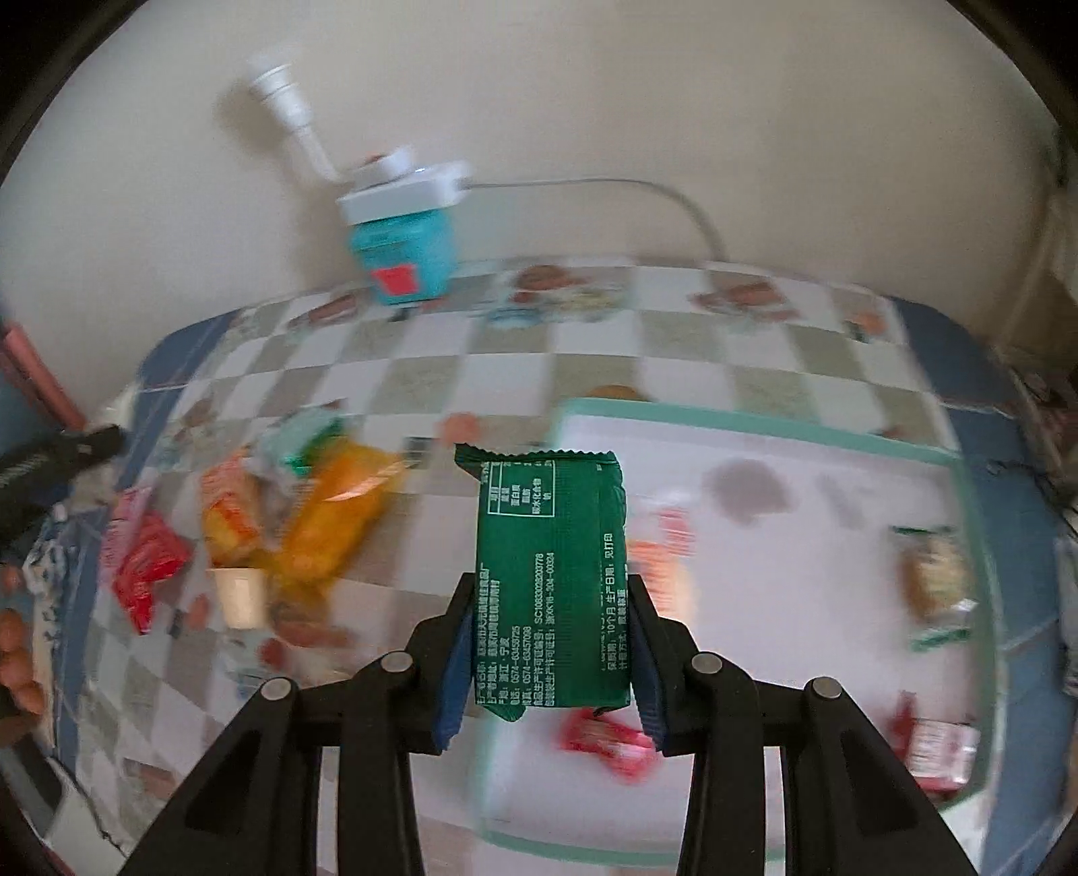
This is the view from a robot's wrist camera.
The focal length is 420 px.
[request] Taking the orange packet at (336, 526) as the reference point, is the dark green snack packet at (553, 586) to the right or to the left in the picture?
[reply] right
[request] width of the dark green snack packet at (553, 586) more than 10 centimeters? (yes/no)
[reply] No
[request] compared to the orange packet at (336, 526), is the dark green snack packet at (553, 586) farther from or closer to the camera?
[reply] closer
